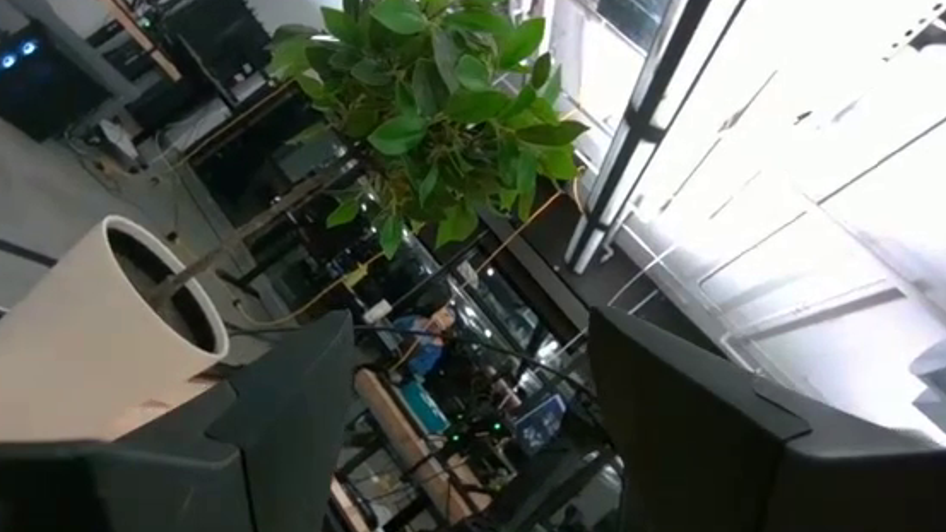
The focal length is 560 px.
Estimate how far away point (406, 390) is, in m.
2.793
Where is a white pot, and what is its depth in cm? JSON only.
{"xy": [79, 356], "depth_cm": 36.0}
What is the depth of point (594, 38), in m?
3.597
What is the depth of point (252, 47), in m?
4.536
